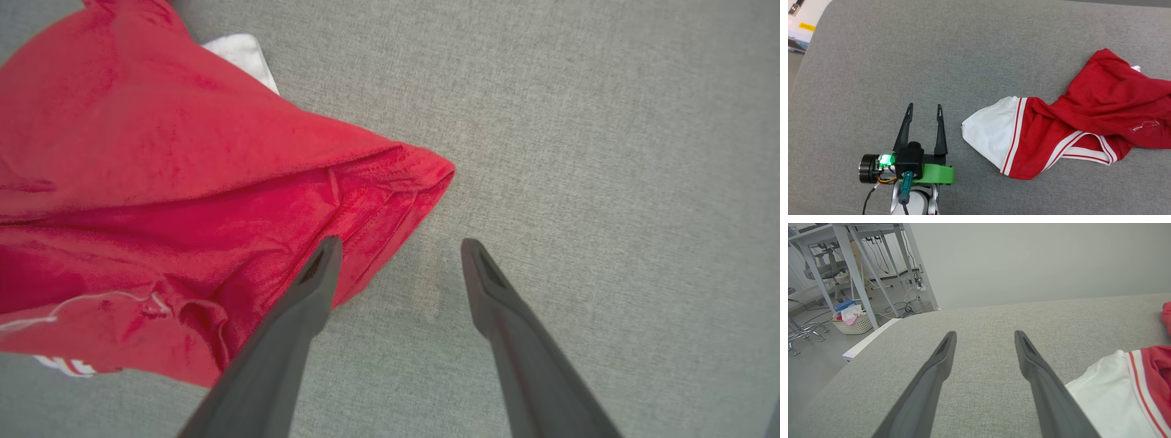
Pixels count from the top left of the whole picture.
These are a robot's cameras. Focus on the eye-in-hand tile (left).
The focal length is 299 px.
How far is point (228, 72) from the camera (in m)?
0.138
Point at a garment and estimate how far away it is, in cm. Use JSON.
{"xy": [153, 170], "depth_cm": 12.7}
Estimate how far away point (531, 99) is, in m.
0.161
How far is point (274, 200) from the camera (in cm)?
14.8
